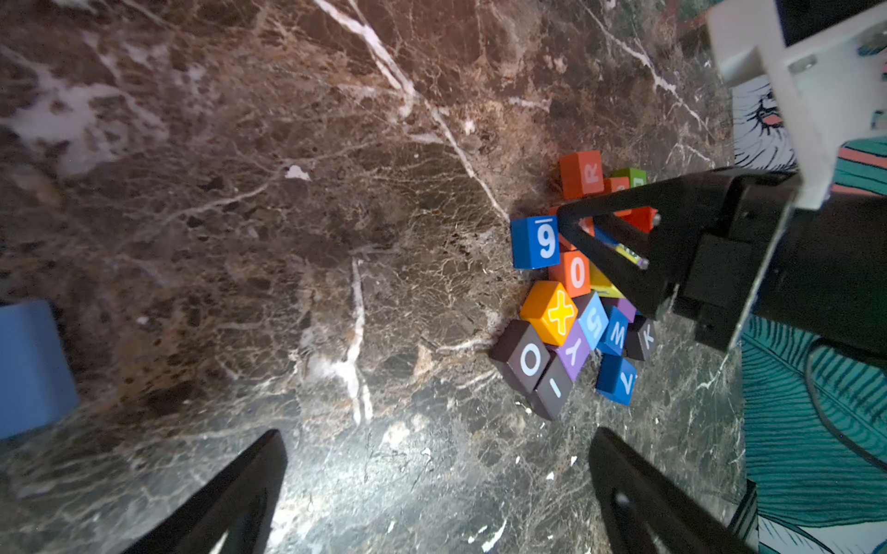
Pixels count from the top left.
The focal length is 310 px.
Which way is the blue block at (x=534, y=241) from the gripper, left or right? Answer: right
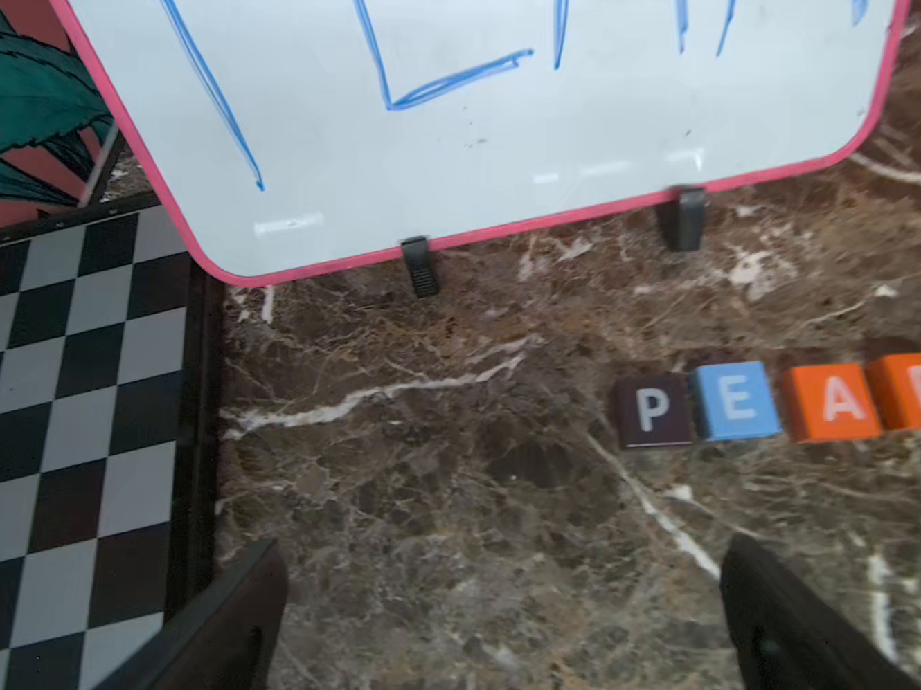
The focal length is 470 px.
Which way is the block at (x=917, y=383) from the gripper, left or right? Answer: right
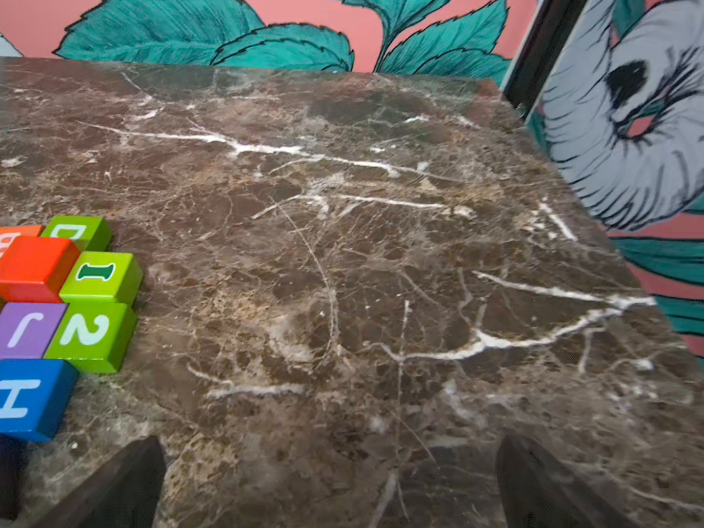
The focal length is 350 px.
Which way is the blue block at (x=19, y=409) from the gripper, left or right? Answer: left
